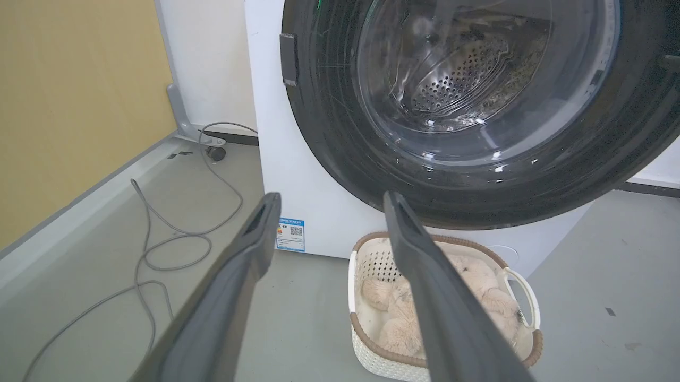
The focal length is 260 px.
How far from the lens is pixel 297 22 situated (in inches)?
12.36

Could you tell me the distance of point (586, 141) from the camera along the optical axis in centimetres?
35.7

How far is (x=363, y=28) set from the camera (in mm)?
349

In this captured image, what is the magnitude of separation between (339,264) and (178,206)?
536 mm

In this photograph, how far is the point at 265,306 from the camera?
563 millimetres

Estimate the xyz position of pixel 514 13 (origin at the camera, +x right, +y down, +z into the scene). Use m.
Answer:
(0.239, -0.233, 0.341)

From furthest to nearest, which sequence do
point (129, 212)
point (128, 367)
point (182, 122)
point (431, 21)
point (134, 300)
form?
point (182, 122)
point (129, 212)
point (134, 300)
point (128, 367)
point (431, 21)

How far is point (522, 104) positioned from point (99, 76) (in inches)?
39.15

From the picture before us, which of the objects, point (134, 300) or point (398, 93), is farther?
point (134, 300)

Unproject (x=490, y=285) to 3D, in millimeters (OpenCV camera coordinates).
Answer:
(270, 180, 457)

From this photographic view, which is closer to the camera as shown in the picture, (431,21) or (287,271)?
(431,21)

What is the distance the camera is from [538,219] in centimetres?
40.6

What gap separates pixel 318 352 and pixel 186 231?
1.595ft

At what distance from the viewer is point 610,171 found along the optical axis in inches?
13.93

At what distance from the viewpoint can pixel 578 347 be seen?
20.46 inches

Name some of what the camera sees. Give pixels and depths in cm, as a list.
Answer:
- door [478,106]: 43.1 cm
- yellow wall [68,106]: 61.4 cm

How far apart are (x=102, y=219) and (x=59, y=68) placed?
1.356ft

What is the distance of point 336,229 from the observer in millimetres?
571
